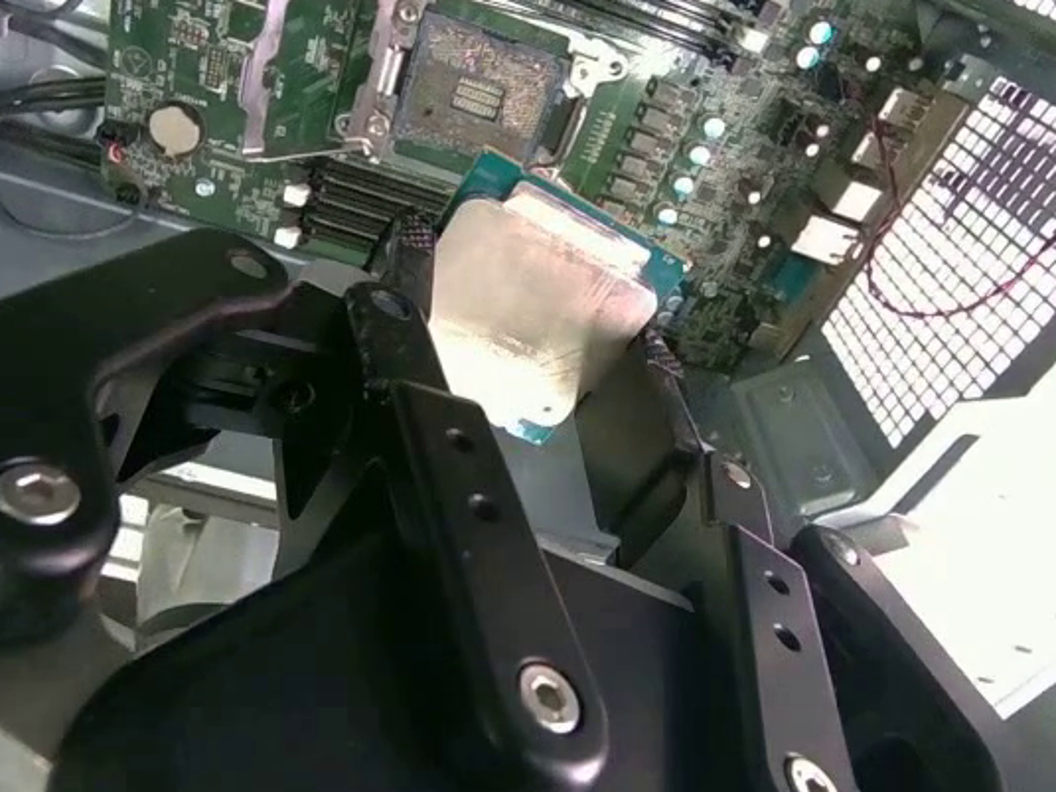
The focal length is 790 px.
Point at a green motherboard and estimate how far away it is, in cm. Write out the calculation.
Location: (668, 48)
Opposite edges: (107, 128), (863, 128)
Size in the image = 863 - 107 = 756 px
True size ≈ 30.2 cm
Distance = focal length * true size / size in the image = 790 * 30.2 / 756 = 31.6 cm
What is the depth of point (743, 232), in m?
0.341
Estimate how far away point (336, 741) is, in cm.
6.1
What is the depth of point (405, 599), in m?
0.074
